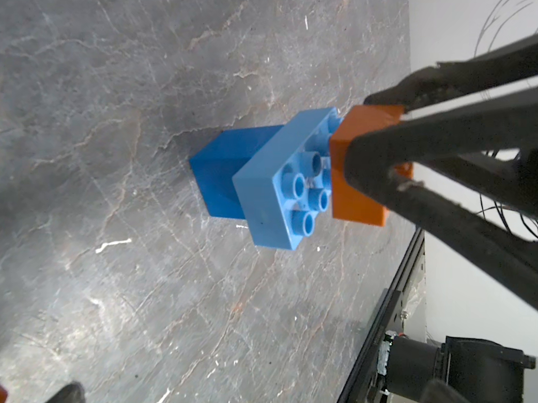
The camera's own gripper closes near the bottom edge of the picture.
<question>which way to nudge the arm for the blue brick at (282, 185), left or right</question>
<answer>Easy: right.</answer>
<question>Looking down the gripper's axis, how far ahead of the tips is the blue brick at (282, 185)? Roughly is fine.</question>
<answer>6 cm more.</answer>
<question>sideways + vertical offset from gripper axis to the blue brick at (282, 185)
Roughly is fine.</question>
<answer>Go 1 cm right and 3 cm up.</answer>
